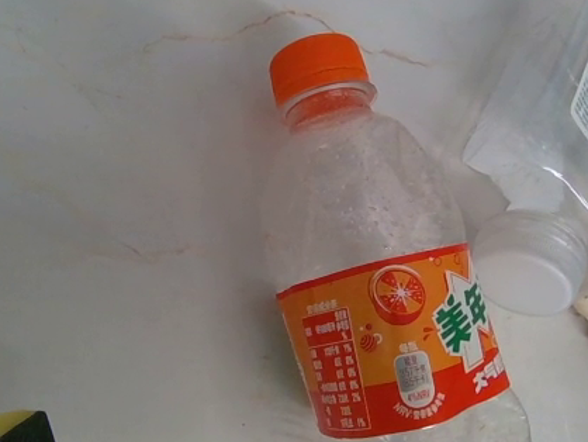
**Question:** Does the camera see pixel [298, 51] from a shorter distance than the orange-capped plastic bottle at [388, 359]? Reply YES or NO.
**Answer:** NO.

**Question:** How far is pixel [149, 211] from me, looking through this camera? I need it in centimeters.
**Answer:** 16.4 cm.

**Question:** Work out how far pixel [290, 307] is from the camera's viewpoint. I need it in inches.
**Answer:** 6.0 in.

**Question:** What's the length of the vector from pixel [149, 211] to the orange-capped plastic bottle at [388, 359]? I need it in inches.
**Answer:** 3.2 in.

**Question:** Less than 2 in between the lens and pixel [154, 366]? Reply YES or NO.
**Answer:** NO.

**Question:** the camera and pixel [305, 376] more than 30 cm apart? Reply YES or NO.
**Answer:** NO.

